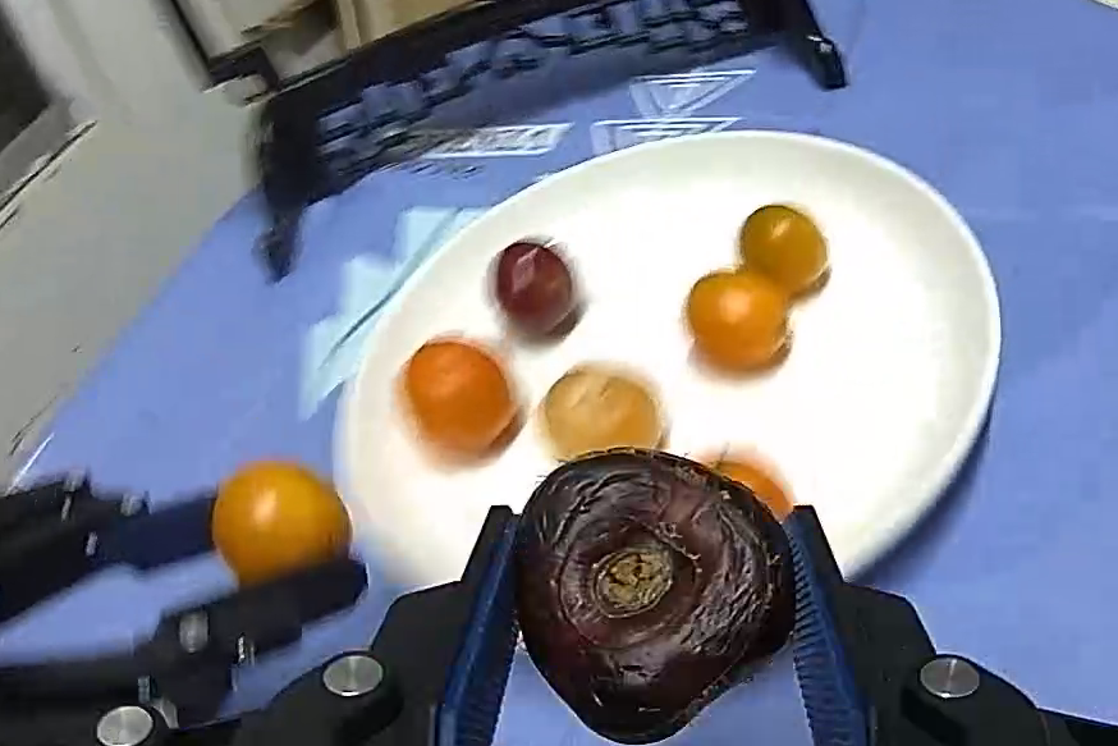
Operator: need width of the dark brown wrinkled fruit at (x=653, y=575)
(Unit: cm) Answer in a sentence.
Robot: Edge to edge, the dark brown wrinkled fruit at (x=653, y=575) spans 3.9 cm.
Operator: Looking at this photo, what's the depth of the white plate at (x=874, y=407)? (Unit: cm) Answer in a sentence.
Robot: The white plate at (x=874, y=407) lies at roughly 27.5 cm from the camera.
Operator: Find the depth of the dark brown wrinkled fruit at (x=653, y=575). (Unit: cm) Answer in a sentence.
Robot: The distance from the camera to the dark brown wrinkled fruit at (x=653, y=575) is 10.5 cm.
